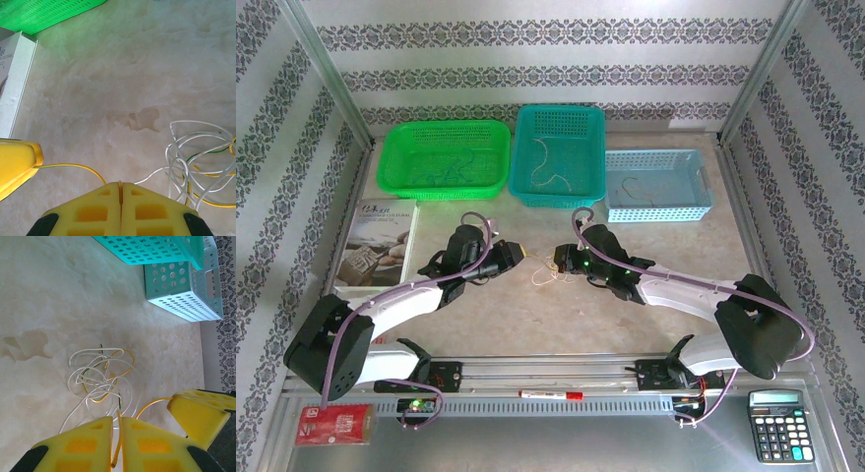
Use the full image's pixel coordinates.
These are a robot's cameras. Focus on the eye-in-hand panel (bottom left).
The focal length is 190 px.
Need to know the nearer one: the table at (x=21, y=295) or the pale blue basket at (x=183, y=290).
The table
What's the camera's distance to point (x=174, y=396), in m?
0.154 m
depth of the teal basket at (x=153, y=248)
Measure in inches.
9.4 in
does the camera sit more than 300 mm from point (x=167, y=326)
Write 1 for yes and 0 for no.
1
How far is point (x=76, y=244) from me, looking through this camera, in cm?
22.4 cm
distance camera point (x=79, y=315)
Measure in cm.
21.8 cm
